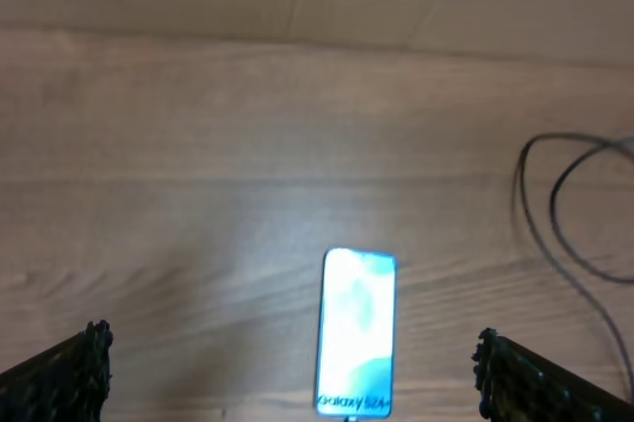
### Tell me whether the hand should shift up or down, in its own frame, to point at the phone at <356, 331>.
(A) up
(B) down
B

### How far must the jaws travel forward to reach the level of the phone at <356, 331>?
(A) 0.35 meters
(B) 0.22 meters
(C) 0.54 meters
B

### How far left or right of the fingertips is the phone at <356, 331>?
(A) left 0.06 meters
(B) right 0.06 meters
B

